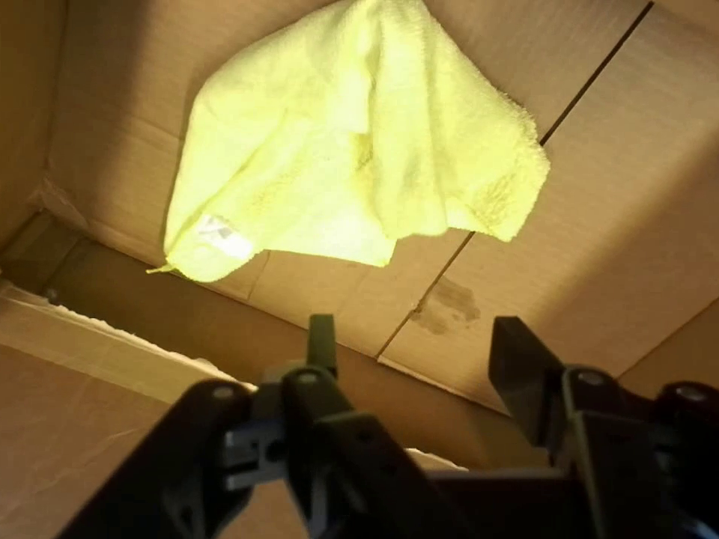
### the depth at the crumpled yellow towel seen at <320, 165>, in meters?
0.327 meters

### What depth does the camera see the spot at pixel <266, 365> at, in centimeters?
39.3 centimeters

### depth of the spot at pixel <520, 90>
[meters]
0.320 meters

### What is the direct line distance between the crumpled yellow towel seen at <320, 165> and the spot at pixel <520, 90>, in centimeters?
12.0 centimeters

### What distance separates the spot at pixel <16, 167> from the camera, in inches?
12.5 inches

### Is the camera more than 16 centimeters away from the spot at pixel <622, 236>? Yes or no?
Yes

